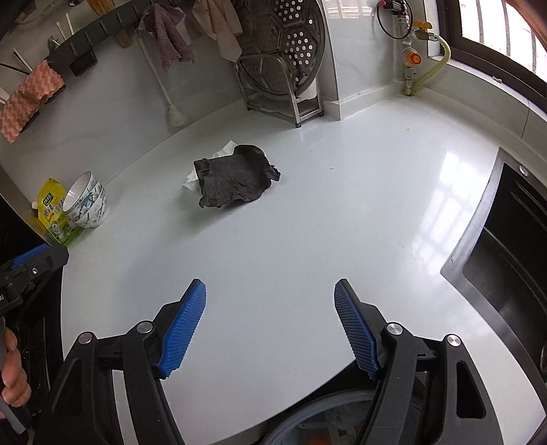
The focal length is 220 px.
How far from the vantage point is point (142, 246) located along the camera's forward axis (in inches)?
12.82

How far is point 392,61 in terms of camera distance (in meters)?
0.415

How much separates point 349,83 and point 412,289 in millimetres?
426

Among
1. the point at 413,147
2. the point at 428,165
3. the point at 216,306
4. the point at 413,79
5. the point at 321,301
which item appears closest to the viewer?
the point at 321,301

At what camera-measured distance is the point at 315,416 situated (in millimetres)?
156

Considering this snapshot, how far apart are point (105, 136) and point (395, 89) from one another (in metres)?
0.772

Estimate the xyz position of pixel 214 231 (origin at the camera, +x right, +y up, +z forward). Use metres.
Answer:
(-0.083, -0.012, 0.307)

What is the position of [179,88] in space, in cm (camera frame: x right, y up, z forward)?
(-22.9, 33.5, 43.8)

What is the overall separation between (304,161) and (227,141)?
207 mm

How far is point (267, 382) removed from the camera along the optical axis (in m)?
0.172

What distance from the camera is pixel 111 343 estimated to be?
6.0 cm

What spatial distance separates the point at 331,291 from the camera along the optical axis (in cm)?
21.8

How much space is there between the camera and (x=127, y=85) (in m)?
0.356

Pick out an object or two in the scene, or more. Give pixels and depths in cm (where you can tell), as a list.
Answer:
- black sink [513, 260]
- rag [235, 181]: 31.7 cm
- tissue [223, 153]
- grey trash basket [305, 423]

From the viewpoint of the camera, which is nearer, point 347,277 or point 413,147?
point 347,277

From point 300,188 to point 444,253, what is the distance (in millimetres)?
221

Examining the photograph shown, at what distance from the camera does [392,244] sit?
0.233 metres

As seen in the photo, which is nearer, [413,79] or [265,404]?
[265,404]
